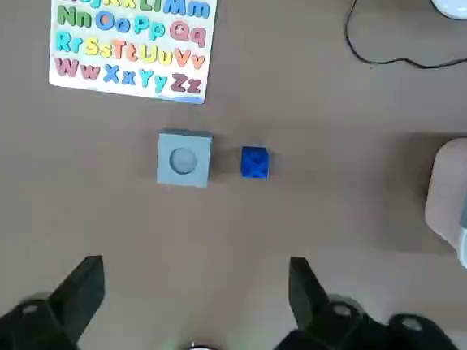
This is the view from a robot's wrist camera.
Query: you're the gripper. is the grey block less than 16 centimetres from your fingertips? (yes/no)
Result: no
